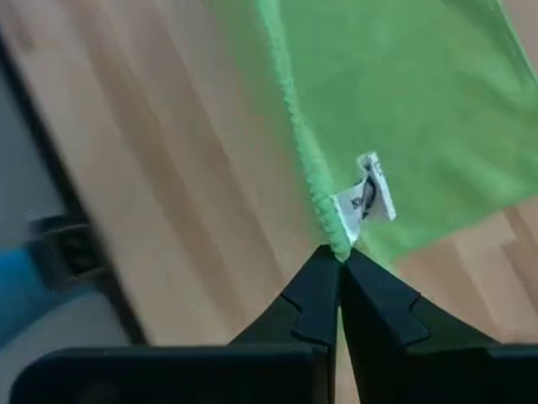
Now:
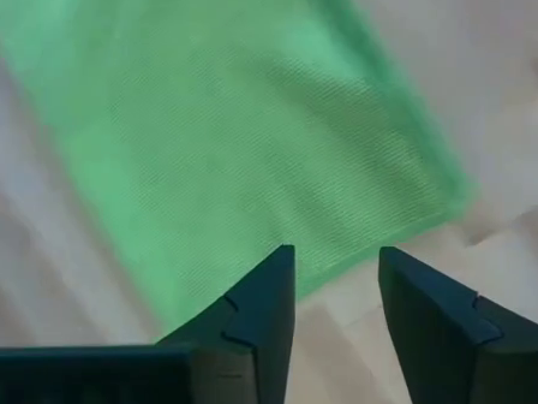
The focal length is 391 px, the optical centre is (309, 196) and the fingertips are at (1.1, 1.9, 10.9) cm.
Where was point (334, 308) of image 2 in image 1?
[461, 248]
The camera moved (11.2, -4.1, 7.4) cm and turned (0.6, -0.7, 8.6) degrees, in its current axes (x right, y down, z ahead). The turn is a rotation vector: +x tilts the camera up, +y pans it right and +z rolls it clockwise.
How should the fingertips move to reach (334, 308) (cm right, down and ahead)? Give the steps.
Match in image 1: (461, 248)
Lens distortion: small
Without the rotation = (461, 248) rotated by (-0.6, 0.7, -8.6) degrees = (473, 229)
Parallax in x = 473 − 334 = 139 px
Pixels from centre = 473 − 309 = 164 px
Depth = (focal length × move right − pixels from centre × move ahead) ÷ parallax = (391 × 11.2 − 164 × 7.4) ÷ 139 = (4379.2 − 1213.6) ÷ 139 = 3165.6 ÷ 139 = 22.8 cm
Right of the camera = (x − centre x) × depth ÷ focal length = (334 − 309) × 22.8 ÷ 391 = 1.5 cm
Down from the camera = (y − centre y) × depth ÷ focal length = (308 − 196) × 22.8 ÷ 391 = 6.5 cm
From the fingertips = (right, down, depth) − fingertips = (1.5, 6.5, 22.8) − (1.1, 1.9, 10.9) = (0.4, 4.6, 11.9) cm
Is that point where the fingertips would close? no
